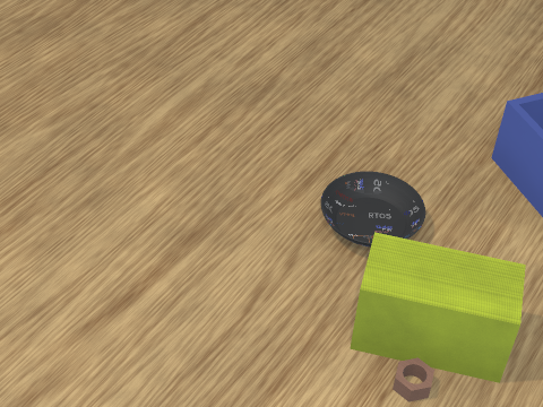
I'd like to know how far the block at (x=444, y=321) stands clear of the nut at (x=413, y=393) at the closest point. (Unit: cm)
0.5
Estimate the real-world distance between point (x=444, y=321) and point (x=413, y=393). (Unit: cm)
5.5
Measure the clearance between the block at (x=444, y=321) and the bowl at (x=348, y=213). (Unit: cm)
3.0
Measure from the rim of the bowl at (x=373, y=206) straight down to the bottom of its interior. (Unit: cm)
1.7
